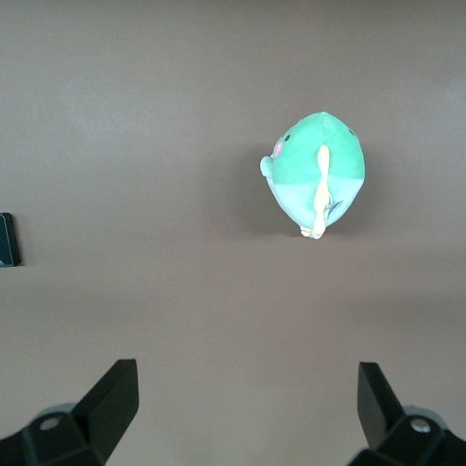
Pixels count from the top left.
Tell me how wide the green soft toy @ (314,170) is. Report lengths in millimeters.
It's about 112 mm across.

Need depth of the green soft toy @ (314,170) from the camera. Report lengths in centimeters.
Close to 38.4 cm.

